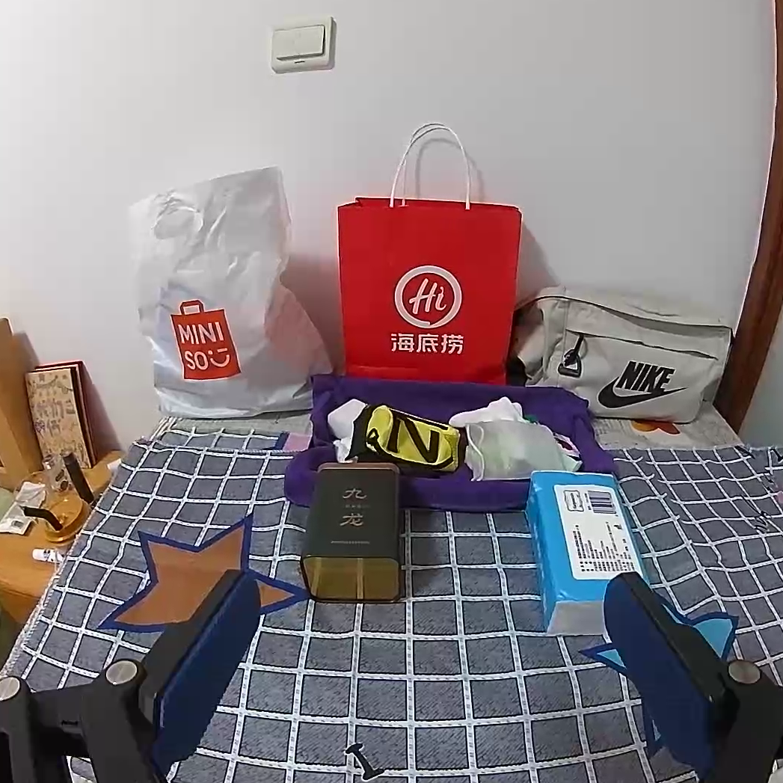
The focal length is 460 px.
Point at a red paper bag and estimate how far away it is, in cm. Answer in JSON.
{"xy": [429, 290], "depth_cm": 55.7}
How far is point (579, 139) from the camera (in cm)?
54.2
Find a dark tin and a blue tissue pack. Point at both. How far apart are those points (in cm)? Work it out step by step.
Dark tin: pixel (354, 533), depth ≈ 36.3 cm
Blue tissue pack: pixel (582, 548), depth ≈ 36.8 cm
Gap across the image ≈ 19.0 cm
Depth gap = 36.8 − 36.3 = 0.5 cm
Straight-line distance = √(gap across the image² + depth gap²) = √(19.0² + 0.5²) = 19.0 cm
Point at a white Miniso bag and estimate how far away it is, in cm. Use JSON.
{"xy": [216, 305], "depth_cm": 46.6}
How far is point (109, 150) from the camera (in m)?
0.482
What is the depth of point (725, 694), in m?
0.062
